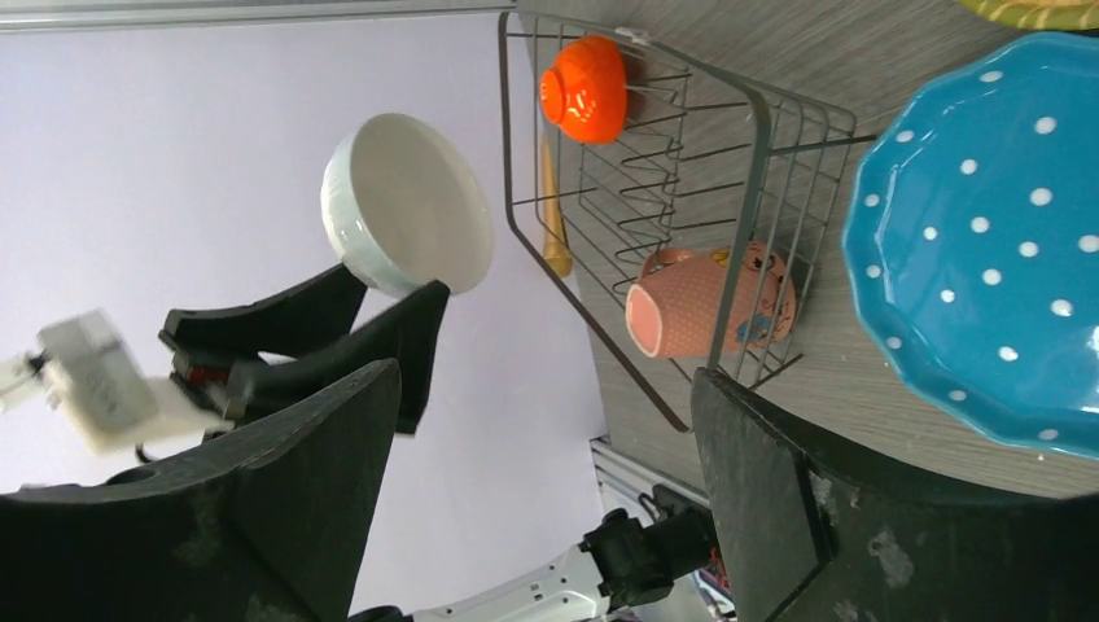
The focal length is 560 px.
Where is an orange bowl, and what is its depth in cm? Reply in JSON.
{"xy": [582, 91], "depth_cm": 54.8}
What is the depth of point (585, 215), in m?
0.763
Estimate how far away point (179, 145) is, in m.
0.733
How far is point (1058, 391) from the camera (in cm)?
27.5
